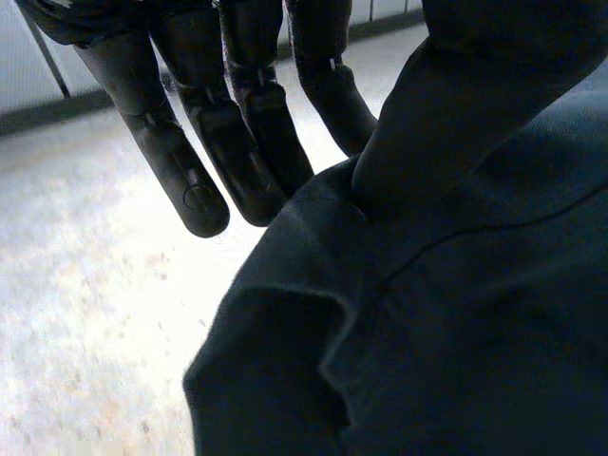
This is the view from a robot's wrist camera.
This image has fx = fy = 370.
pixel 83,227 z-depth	785 mm
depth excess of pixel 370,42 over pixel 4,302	815 mm
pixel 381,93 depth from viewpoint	1172 mm
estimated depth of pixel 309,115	1131 mm
